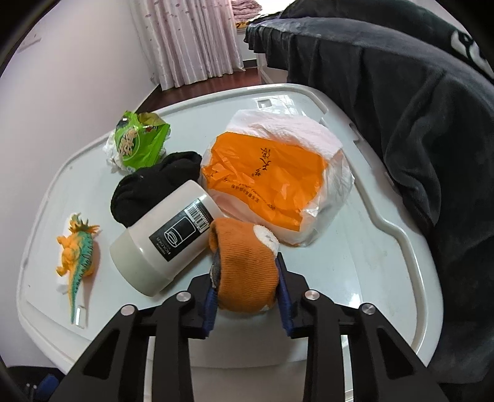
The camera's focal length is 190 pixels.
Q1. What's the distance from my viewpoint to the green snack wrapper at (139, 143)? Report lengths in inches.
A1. roughly 7.1in

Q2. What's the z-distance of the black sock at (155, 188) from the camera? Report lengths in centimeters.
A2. roughly 13.6cm

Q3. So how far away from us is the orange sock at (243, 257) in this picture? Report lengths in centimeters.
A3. roughly 9.0cm

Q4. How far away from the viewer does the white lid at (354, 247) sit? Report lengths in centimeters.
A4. roughly 12.8cm

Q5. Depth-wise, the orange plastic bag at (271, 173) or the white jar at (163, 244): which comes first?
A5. the white jar

